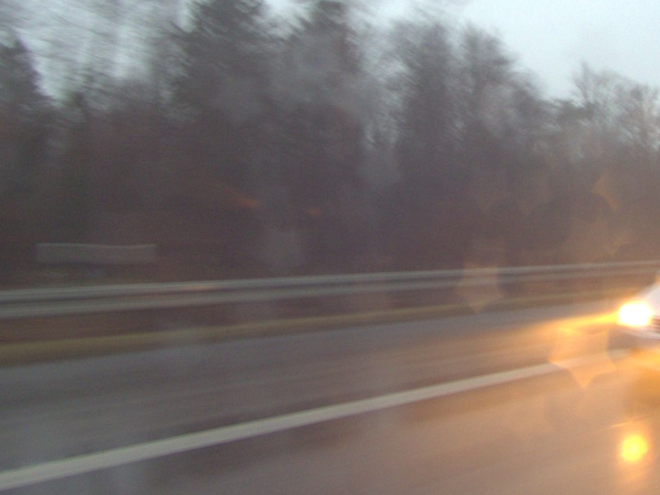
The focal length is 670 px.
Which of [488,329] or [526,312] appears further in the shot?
[526,312]

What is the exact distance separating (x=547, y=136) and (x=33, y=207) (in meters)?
31.6

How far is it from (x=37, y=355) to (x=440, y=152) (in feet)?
98.0

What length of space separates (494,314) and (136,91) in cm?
2591

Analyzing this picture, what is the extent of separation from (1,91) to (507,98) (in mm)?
28351

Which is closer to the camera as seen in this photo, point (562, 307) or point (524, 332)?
point (524, 332)

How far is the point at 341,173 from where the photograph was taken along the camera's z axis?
33960 mm

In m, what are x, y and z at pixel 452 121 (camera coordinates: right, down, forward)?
(8.69, -8.50, 46.53)

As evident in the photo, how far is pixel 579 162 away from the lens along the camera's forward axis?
51335 millimetres

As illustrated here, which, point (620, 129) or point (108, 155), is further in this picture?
point (620, 129)

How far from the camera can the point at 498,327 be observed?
10.4 meters

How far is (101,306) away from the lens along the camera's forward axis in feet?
29.4

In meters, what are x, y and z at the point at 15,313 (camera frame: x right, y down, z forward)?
(-3.65, 0.74, 8.40)

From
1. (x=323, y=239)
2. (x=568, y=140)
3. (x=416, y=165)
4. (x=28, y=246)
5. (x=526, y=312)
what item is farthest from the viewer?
(x=568, y=140)

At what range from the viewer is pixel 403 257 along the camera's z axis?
36536 mm

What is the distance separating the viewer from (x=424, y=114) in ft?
119

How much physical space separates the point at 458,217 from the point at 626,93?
4692 cm

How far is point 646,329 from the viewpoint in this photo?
6.57 m

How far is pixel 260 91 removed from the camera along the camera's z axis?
32.7 meters

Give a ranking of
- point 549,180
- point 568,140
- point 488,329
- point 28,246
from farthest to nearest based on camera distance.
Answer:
point 549,180 → point 568,140 → point 28,246 → point 488,329

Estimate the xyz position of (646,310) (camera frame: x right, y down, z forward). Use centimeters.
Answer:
(339, 65, 691)

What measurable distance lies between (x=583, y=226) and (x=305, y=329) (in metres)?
31.6

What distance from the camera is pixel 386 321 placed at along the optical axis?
1105cm
